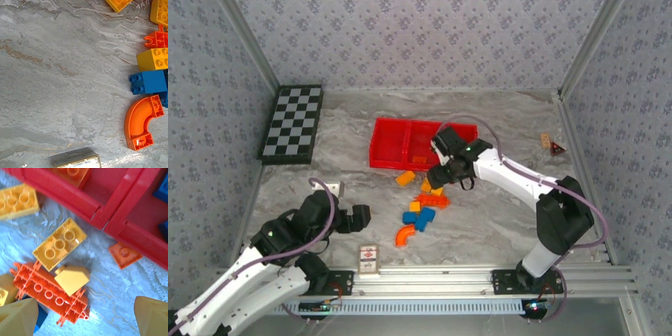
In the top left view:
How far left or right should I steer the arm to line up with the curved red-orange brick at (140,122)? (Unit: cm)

Right by 8.6 centimeters

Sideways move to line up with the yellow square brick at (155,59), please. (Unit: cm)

Right by 10.6 centimeters

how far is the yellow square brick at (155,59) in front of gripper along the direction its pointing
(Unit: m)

~0.173 meters

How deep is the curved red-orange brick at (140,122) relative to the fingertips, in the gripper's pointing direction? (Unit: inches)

~5.3 inches

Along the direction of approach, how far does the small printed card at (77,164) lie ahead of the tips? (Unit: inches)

~3.0 inches

